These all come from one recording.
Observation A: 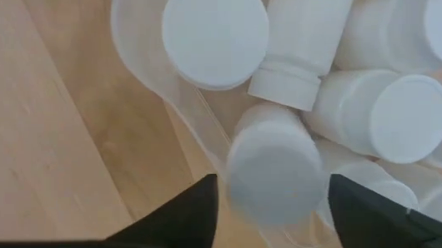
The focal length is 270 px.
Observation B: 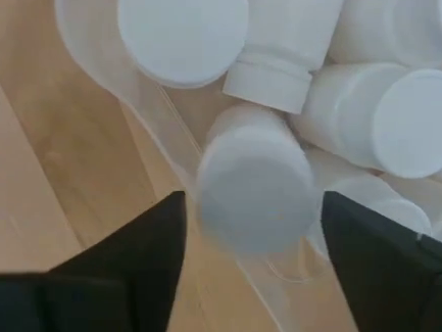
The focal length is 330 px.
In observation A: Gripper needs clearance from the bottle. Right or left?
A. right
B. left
B.
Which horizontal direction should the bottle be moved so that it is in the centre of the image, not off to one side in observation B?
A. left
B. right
A.
